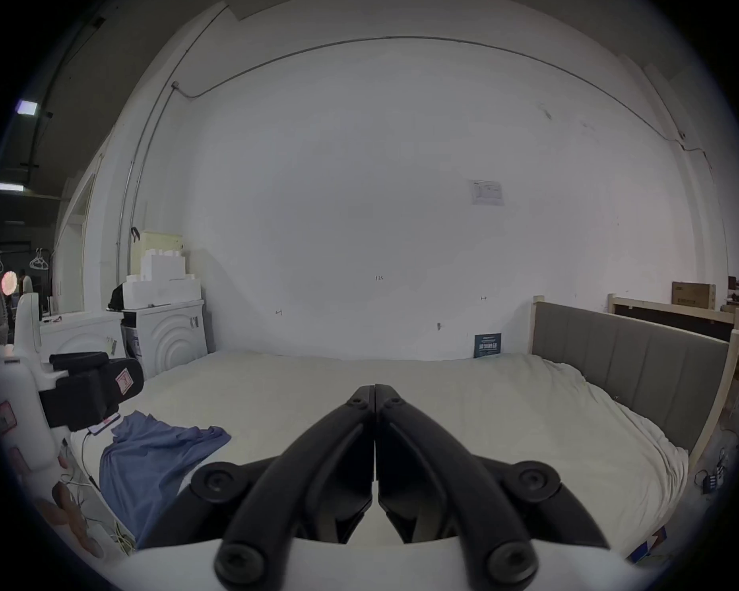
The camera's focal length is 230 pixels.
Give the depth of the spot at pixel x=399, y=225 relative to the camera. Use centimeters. ~124.1 cm
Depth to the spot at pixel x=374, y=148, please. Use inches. ~48.2 in
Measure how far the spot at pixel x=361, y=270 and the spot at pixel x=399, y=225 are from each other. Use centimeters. ~33.7 cm
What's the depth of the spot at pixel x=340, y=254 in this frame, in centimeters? ~129.6 cm
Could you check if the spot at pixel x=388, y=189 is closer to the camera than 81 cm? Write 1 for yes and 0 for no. 0
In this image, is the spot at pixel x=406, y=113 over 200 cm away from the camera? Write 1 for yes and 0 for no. 0
